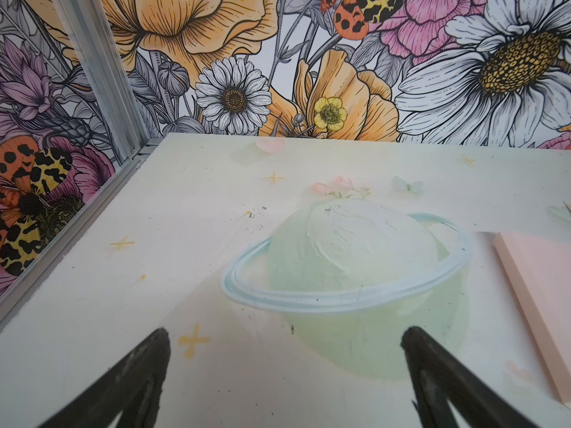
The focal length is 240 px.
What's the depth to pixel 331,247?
about 10.1in

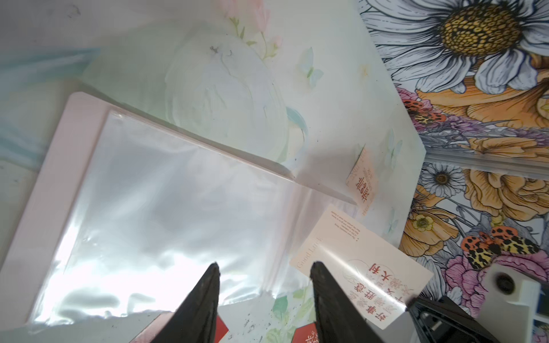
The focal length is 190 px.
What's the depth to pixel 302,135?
about 10.3in

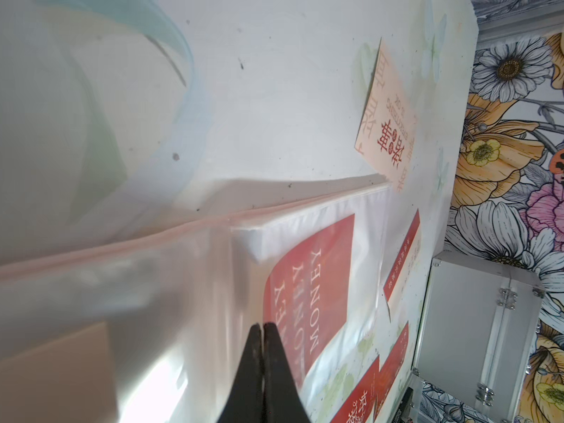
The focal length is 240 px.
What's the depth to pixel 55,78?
about 2.4in

